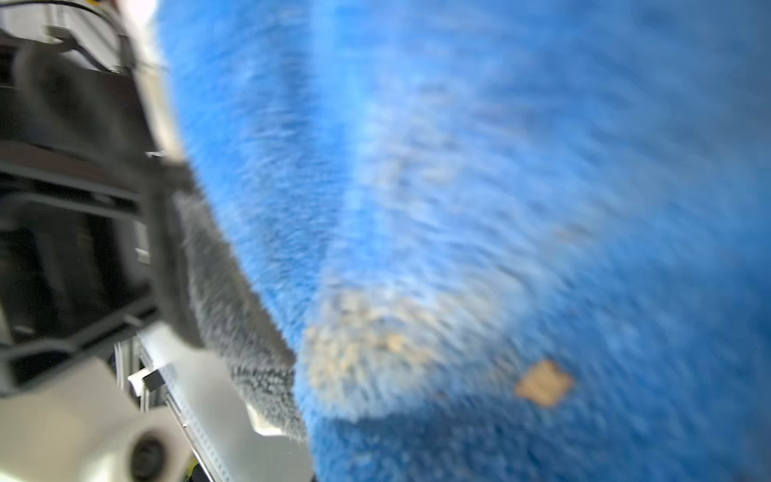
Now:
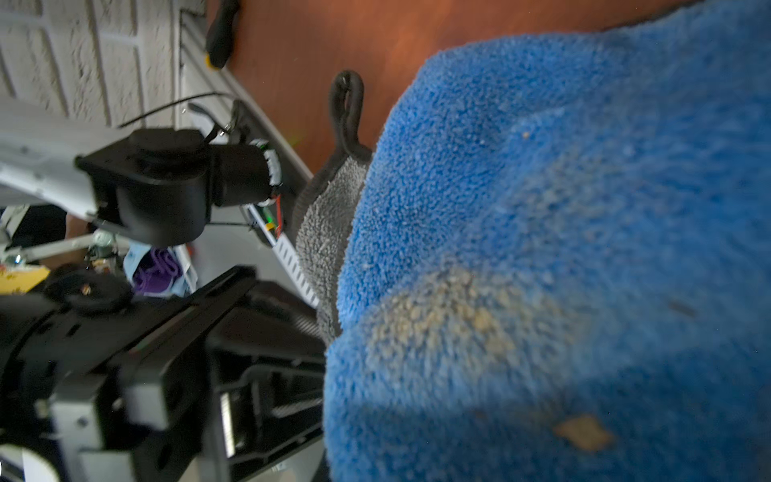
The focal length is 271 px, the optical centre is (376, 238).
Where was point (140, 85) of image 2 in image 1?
out of view
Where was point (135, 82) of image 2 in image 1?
out of view
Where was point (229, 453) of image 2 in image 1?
moved
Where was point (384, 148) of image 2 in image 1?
moved
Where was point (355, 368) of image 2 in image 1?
moved
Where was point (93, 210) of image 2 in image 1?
out of view
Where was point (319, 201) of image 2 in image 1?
moved
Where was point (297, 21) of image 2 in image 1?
out of view
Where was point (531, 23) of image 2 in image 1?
out of view
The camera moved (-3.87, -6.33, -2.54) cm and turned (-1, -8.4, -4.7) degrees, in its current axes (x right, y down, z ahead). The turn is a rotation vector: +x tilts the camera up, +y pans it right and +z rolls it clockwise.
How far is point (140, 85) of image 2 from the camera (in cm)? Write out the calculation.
Match in image 1: out of view, so can't triangulate
Depth by eye ~ 47.0 cm
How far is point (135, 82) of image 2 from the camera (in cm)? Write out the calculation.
Match in image 1: out of view, so can't triangulate
Depth by eye ~ 46.4 cm
